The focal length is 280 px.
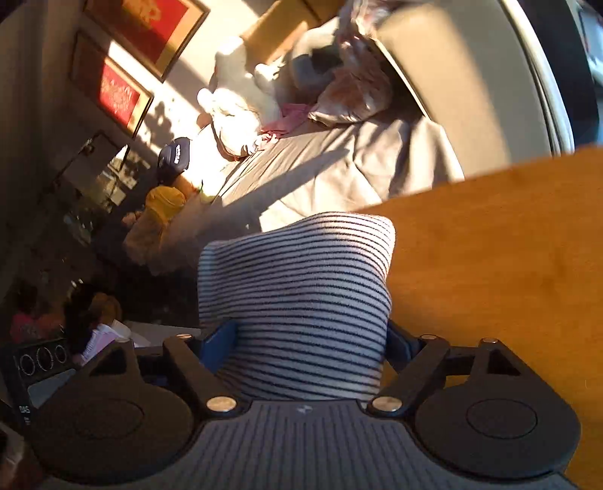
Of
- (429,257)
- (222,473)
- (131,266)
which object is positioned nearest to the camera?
(222,473)

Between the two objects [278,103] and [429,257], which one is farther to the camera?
[278,103]

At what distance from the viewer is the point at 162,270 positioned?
1.86 m

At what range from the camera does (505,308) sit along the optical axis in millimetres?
127

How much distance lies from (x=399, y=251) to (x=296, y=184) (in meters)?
0.56

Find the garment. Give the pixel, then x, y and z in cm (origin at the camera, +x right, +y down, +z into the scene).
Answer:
(302,287), at (-0.1, 1.4, 12.8)

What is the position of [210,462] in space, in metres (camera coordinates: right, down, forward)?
(-0.017, 0.037, 0.039)

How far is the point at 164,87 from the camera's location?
5.137 ft

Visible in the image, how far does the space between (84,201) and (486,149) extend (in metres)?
3.41

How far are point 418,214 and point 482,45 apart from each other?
35.1 cm

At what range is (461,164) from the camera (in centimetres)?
47.1

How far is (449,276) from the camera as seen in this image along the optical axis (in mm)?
168

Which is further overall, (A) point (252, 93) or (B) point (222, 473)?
(A) point (252, 93)

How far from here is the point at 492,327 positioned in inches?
5.01

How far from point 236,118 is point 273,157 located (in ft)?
1.56

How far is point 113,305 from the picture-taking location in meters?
2.03

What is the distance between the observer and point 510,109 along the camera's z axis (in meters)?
0.34

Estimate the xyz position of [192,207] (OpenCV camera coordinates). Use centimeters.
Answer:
(-63.7, -27.6, 149.4)
